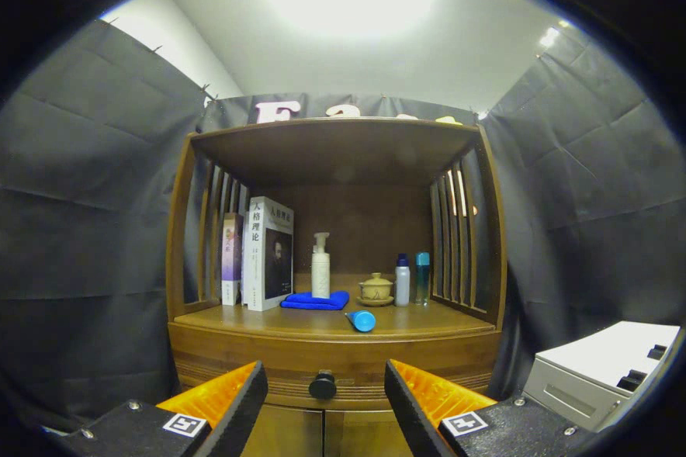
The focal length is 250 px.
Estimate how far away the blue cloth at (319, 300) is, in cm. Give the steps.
Physical span ≈ 14.4 cm
Edge pixels: (284, 300), (348, 300)
Span in pixels = 348 − 284 = 64 px
Distance from the camera = focal length × physical span ÷ span in pixels = 250 × 14.4 ÷ 64 = 56.2 cm
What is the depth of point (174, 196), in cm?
37.2
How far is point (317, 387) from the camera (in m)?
0.284
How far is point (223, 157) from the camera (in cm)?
49.6
